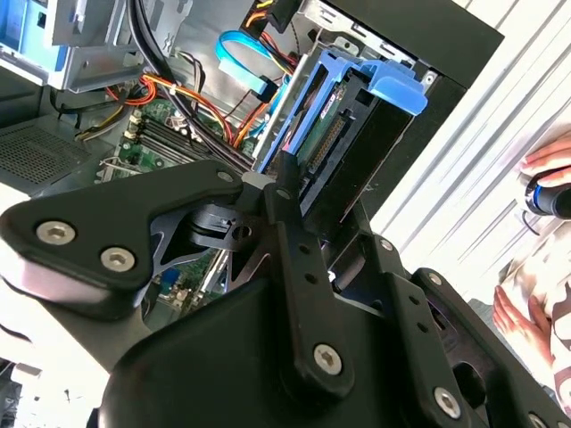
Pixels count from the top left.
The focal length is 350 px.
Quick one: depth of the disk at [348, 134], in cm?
12.0cm
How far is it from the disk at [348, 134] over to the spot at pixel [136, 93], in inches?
13.4in
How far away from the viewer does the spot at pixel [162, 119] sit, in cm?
41.1cm
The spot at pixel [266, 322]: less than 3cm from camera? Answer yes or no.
no
